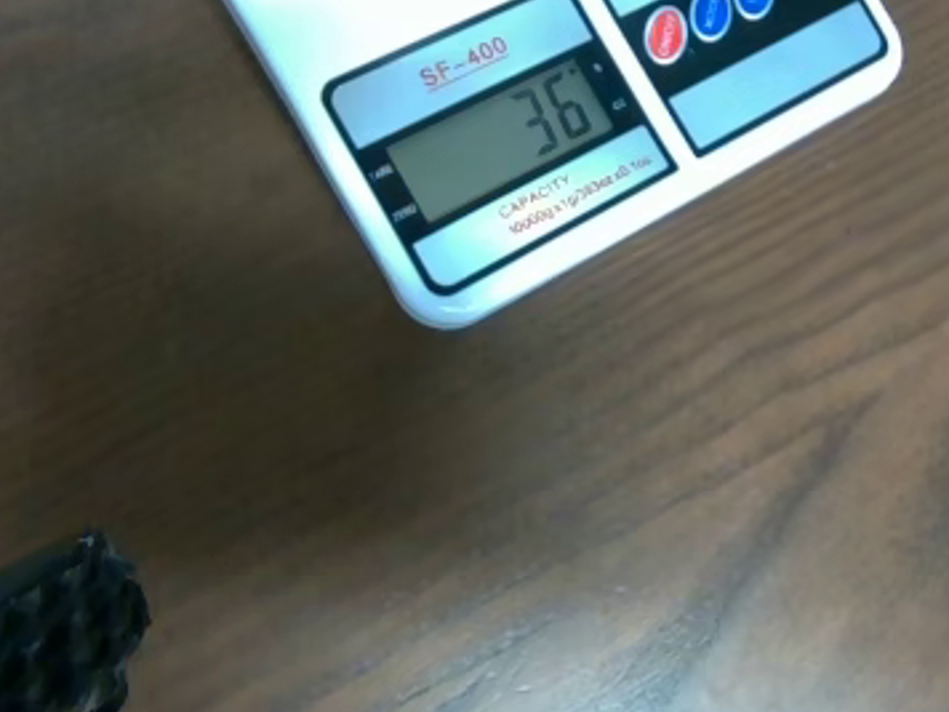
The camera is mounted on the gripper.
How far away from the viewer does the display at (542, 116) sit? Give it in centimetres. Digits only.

20.5

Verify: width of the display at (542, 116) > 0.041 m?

nope

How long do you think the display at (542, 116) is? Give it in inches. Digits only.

2.0

